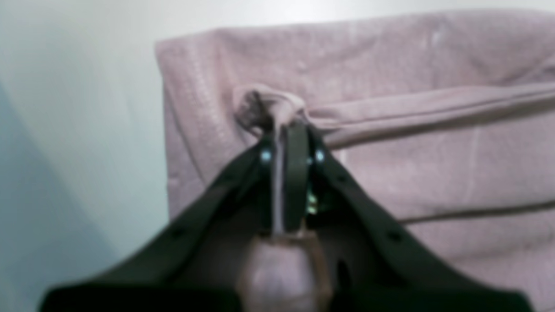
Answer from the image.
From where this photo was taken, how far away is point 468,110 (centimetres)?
11.6cm
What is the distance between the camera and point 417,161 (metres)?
0.119m
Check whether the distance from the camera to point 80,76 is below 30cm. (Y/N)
Y
